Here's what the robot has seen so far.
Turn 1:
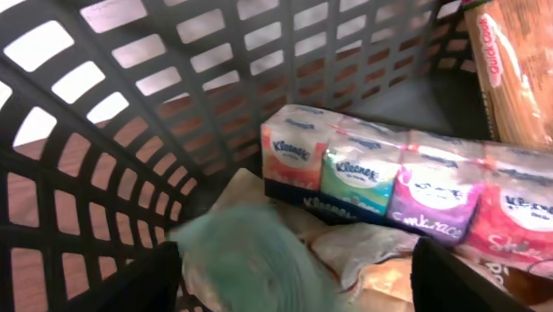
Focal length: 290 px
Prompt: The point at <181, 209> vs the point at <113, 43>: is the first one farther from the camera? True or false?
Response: True.

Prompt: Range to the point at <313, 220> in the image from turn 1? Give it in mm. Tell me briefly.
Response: Approximately 239 millimeters.

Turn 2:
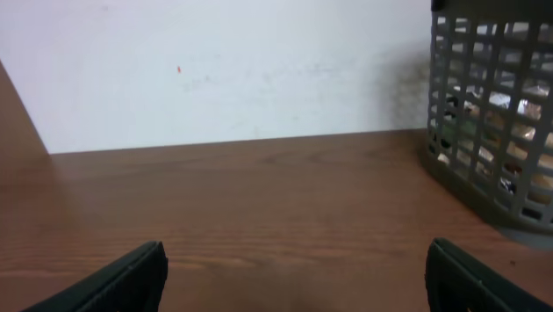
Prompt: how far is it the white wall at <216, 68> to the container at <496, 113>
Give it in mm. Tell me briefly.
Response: About 468 millimeters apart.

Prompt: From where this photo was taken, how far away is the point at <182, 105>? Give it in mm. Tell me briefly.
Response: That's 610 millimeters.

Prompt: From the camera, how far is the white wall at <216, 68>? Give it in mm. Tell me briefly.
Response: Its depth is about 575 millimeters.

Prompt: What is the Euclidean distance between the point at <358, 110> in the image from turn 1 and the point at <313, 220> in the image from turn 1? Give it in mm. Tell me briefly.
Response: ~139 millimeters

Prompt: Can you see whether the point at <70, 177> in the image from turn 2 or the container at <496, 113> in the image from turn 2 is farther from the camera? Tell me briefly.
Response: My answer is the point at <70, 177> in the image from turn 2.

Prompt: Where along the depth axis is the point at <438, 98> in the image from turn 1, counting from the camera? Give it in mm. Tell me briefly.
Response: Its depth is about 323 millimeters.

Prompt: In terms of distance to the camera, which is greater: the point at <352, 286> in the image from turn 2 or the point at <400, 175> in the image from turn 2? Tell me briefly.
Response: The point at <400, 175> in the image from turn 2, it's more distant.

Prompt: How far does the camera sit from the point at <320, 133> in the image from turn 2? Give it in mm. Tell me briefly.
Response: I'd say 641 millimeters.

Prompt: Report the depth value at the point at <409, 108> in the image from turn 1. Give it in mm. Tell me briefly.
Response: 321 millimeters from the camera.

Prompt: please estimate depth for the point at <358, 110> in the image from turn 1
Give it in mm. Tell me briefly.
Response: It's 310 millimeters away.

